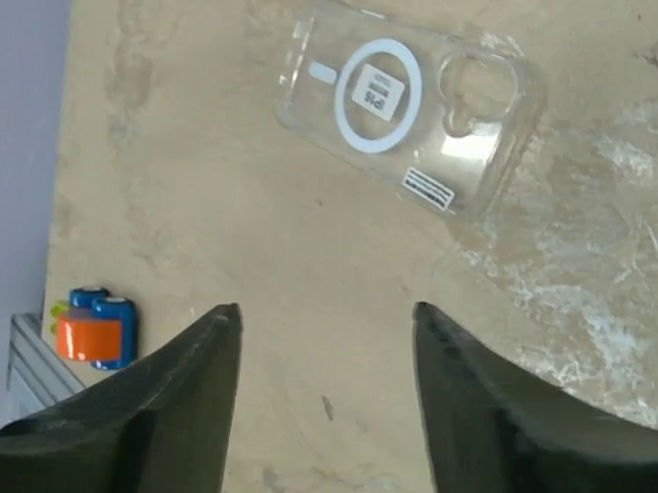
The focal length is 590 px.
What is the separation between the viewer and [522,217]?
0.253m

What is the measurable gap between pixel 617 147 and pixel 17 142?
62.0cm

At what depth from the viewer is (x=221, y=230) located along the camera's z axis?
1.349ft

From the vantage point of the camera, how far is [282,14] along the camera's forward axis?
1.180 ft

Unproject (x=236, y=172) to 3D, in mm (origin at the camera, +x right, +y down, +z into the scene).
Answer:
(-62, -50, 397)

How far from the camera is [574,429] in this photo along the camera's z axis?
0.276 ft

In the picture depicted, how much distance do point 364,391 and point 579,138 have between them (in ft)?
0.556

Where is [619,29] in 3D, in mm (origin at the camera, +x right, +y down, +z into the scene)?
(110, -83, 223)

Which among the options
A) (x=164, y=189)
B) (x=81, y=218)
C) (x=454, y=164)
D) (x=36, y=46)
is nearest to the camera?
(x=454, y=164)

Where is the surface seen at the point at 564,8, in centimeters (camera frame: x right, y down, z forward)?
(9.5, -9.6, 23.8)

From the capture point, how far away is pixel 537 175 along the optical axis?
0.814 feet

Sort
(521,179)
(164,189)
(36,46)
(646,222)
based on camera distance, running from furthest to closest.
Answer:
(36,46) → (164,189) → (521,179) → (646,222)

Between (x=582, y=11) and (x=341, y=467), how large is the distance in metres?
0.258

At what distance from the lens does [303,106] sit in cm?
34.8

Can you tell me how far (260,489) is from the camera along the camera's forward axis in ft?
1.268

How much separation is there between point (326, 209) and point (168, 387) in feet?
0.793

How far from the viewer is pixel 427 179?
11.20 inches

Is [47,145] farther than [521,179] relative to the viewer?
Yes

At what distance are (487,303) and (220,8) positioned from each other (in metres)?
0.277

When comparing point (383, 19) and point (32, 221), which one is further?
point (32, 221)

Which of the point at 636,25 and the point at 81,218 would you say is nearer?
the point at 636,25

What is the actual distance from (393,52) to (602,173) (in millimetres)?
121

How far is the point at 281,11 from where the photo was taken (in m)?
0.361
